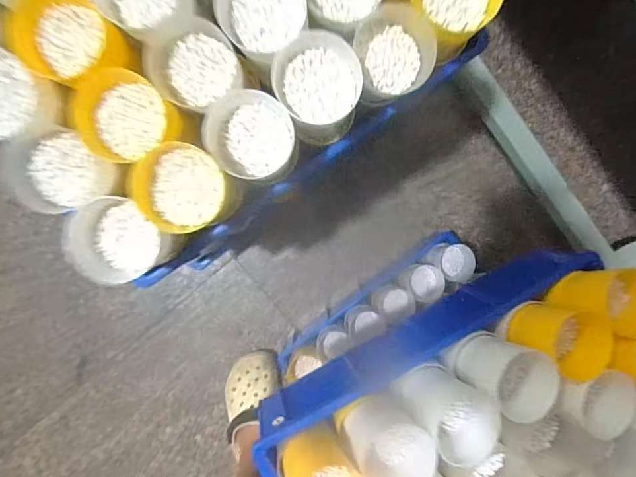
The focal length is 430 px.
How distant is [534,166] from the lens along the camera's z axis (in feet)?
2.288

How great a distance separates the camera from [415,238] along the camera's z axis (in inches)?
33.94

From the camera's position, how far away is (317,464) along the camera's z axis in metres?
0.379

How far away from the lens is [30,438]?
0.869 meters

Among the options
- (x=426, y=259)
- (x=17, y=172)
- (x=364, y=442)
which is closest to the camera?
(x=17, y=172)

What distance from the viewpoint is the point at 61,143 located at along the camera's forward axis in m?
0.347

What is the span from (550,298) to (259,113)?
0.342 metres

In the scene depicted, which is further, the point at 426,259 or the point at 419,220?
the point at 419,220

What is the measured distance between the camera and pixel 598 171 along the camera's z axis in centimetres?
84.6

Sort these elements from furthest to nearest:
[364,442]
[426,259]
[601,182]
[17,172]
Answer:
[601,182] > [426,259] > [364,442] > [17,172]

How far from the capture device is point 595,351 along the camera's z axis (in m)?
0.377

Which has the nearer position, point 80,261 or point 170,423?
point 80,261

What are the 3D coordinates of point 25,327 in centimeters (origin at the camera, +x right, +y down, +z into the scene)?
(-55.9, 17.2, 87.3)

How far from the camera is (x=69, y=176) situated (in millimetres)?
355

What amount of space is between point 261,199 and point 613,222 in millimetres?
725

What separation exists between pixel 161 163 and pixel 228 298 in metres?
0.578

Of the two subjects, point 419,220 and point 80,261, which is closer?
point 80,261

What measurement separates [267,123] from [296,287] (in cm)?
56.4

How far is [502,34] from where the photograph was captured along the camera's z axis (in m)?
0.833

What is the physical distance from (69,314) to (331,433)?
2.224ft

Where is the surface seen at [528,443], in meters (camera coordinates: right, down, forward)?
(0.203, 0.198, 0.396)

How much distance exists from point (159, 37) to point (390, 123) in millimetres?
579

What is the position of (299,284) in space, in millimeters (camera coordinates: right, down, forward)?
(-35, 93, 877)
